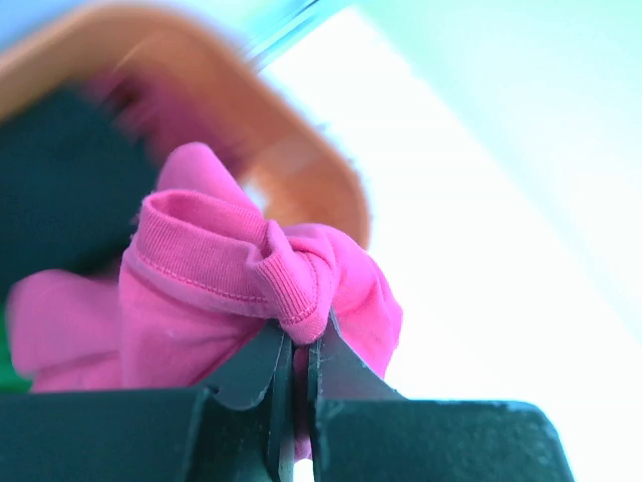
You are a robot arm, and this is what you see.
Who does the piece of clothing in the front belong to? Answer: I can't tell from the photo who owns it.
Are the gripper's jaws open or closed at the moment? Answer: Closed on some fabric
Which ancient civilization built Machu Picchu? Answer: The Inca
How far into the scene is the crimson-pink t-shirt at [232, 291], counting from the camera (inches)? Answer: 4.1 inches
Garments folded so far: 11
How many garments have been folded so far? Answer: 11 garments
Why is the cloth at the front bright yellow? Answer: The cloth at the front is actually bright pink, not yellow.
